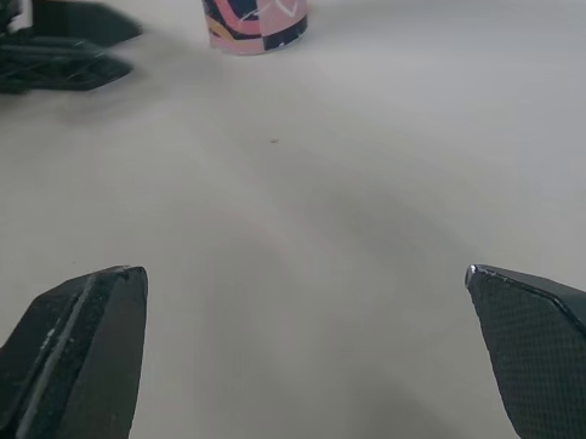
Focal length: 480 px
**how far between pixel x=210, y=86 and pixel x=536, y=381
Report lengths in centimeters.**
24.2

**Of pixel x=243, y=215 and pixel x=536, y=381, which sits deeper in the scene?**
pixel x=243, y=215

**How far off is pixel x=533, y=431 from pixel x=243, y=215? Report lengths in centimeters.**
13.5

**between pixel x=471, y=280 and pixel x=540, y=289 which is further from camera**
pixel x=471, y=280

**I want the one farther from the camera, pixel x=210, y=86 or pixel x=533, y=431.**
pixel x=210, y=86

